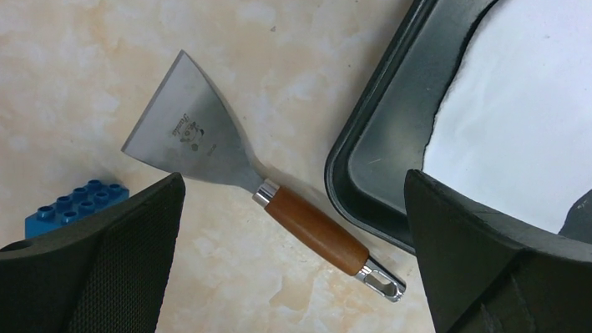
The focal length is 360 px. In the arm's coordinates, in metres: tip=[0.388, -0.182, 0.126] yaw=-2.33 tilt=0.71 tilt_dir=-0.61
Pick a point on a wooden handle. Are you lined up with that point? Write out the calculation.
Wooden handle: pixel (299, 216)
Spot straight below the gripper: (315, 134)
Error right in the picture ≈ -0.009 m
Error up in the picture ≈ -0.053 m
Picture right, in the arm's axes = (cos(yaw), sin(yaw)) = (cos(-2.33), sin(-2.33)) = (-0.688, -0.725)
Picture up, in the arm's axes = (-sin(yaw), cos(yaw)) = (0.725, -0.688)
Move = error right · picture right + error up · picture up = -0.009 · (-0.688, -0.725) + (-0.053) · (0.725, -0.688) = (-0.032, 0.043) m
New position = tip + move = (0.388, -0.182) + (-0.032, 0.043) = (0.356, -0.139) m
Length of the move = √((-0.032)² + 0.043²) = 0.054 m
Lined up (within 0.02 m)? 0.054 ≥ 0.02, so no
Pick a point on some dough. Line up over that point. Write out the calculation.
Dough: pixel (539, 118)
Spot straight below the gripper: (315, 134)
Error right in the picture ≈ 0.145 m
Error up in the picture ≈ 0.014 m
Picture right, in the arm's axes = (cos(yaw), sin(yaw)) = (cos(-2.33), sin(-2.33)) = (-0.688, -0.725)
Picture up, in the arm's axes = (-sin(yaw), cos(yaw)) = (0.725, -0.688)
Move = error right · picture right + error up · picture up = 0.145 · (-0.688, -0.725) + 0.014 · (0.725, -0.688) = (-0.090, -0.115) m
New position = tip + move = (0.388, -0.182) + (-0.090, -0.115) = (0.298, -0.297) m
Length of the move = √((-0.090)² + (-0.115)²) = 0.146 m
Already lined up (within 0.02 m)? 0.146 ≥ 0.02, so no
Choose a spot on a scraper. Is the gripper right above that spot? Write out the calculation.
Scraper: pixel (183, 140)
Spot straight below the gripper: (315, 134)
Error right in the picture ≈ -0.095 m
Error up in the picture ≈ -0.006 m
Picture right, in the arm's axes = (cos(yaw), sin(yaw)) = (cos(-2.33), sin(-2.33)) = (-0.688, -0.725)
Picture up, in the arm's axes = (-sin(yaw), cos(yaw)) = (0.725, -0.688)
Move = error right · picture right + error up · picture up = -0.095 · (-0.688, -0.725) + (-0.006) · (0.725, -0.688) = (0.061, 0.073) m
New position = tip + move = (0.388, -0.182) + (0.061, 0.073) = (0.449, -0.109) m
Length of the move = √(0.061² + 0.073²) = 0.095 m
Lined up (within 0.02 m)? 0.095 ≥ 0.02, so no
